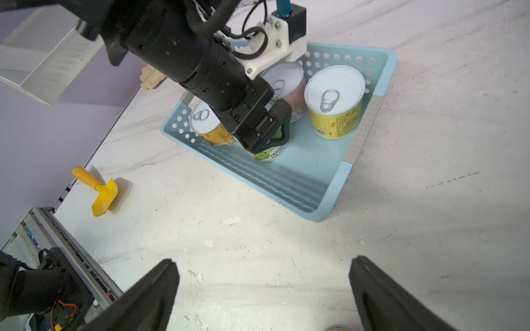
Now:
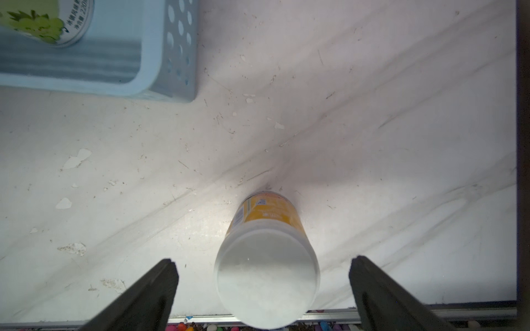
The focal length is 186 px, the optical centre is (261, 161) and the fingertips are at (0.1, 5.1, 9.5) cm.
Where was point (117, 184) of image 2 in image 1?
[244, 249]
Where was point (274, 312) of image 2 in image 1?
out of view
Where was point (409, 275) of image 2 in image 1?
out of view
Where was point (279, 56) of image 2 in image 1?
[398, 222]
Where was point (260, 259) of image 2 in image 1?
out of view
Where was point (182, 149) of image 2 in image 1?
[297, 250]
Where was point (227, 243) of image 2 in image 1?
out of view
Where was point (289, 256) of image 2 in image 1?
out of view
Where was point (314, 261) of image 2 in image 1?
out of view
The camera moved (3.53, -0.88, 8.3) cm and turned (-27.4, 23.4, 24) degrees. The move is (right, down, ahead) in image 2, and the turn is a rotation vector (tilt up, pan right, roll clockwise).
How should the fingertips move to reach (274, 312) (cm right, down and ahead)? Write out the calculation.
Same point in image 1: out of view, so can't triangulate
Depth ≈ 11.6 cm
Right of the camera ≈ 0.8 cm
Down from the camera ≈ 8.8 cm
Offset = (right, down, depth) − fingertips = (0.8, 8.8, 11.6) − (0.1, 5.1, 9.5) = (0.7, 3.7, 2.1) cm
Between the fingers? no
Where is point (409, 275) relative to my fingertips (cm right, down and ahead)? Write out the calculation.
Same point in image 1: out of view, so can't triangulate
Depth ≈ 19.1 cm
Right of the camera ≈ 15.2 cm
Down from the camera ≈ 11.0 cm
Offset = (right, down, depth) − fingertips = (15.2, 11.0, 19.1) − (0.1, 5.1, 9.5) = (15.1, 5.9, 9.6) cm
Between the fingers? no
